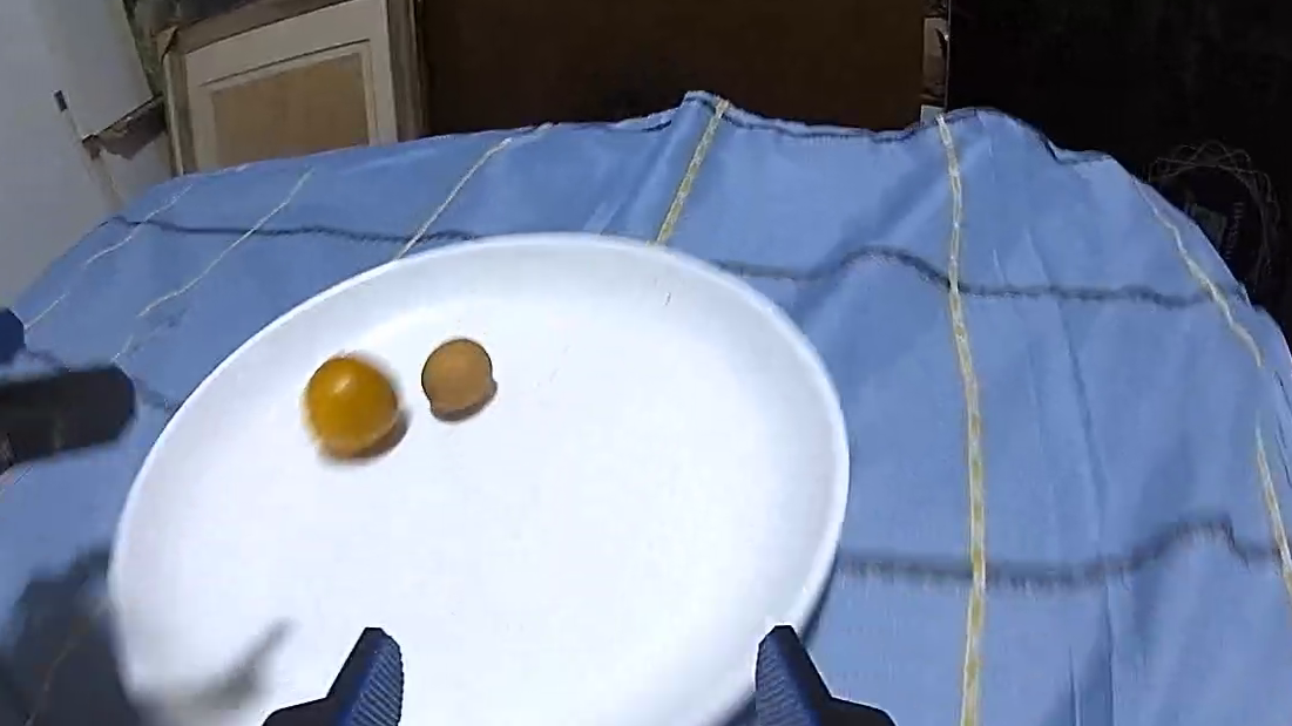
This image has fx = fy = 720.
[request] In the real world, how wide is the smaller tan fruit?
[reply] 29 mm
